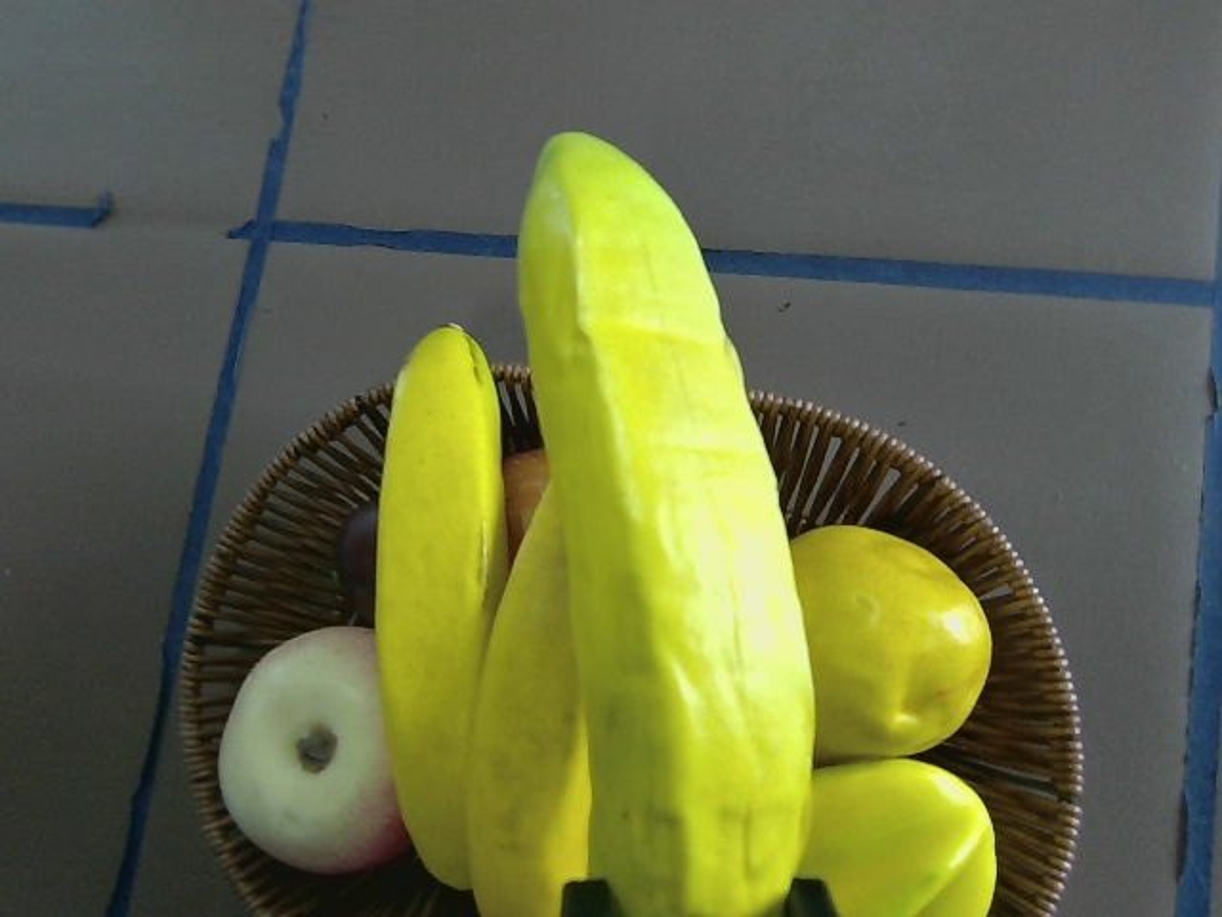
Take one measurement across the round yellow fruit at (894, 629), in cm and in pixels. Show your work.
Real size ≈ 6.5 cm
Edges: (883, 534), (910, 752)
Size in the image = √((910 − 883)² + (752 − 534)²) = 220 px
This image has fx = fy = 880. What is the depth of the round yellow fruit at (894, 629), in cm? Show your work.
Distance from the camera = focal length × real size / size in the image = 880 × 6.5 / 220 = 26.0 cm
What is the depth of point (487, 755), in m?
0.24
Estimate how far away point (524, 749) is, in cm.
23.8
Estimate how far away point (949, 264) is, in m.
0.34
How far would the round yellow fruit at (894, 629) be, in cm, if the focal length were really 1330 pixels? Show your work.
Distance from the camera = focal length × real size / size in the image = 1330 × 6.5 / 220 = 39.3 cm
